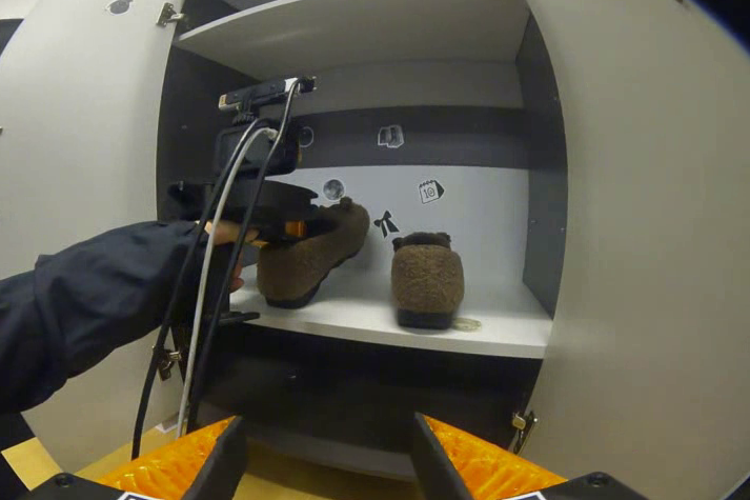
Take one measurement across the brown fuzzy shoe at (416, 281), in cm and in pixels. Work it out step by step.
Real span ≈ 7.1 cm
Opposite edges: (391, 281), (463, 281)
Apparent span = 463 - 391 = 72 px
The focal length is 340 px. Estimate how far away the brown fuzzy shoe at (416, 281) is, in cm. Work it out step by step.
Depth = focal length · real span / apparent span = 340 · 7.1 / 72 = 33.5 cm
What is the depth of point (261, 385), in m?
0.518
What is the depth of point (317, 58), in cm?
46.8
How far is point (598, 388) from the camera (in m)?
0.152
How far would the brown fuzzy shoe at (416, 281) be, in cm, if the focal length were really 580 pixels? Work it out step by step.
Depth = focal length · real span / apparent span = 580 · 7.1 / 72 = 57.2 cm
